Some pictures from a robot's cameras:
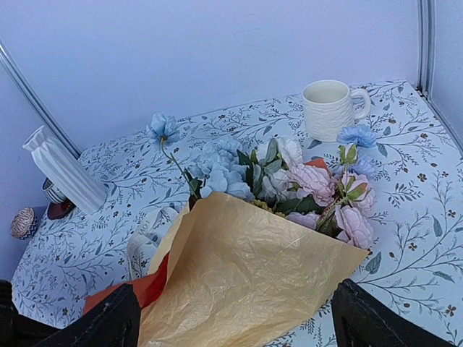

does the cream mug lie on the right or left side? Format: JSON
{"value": "right"}
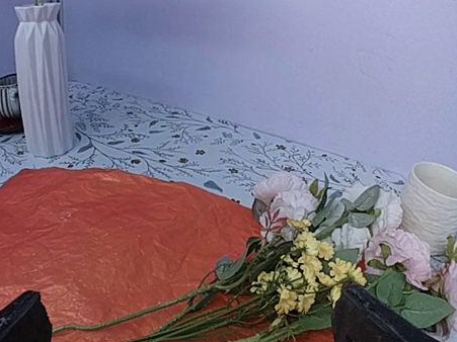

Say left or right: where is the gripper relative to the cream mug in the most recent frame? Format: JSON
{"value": "left"}
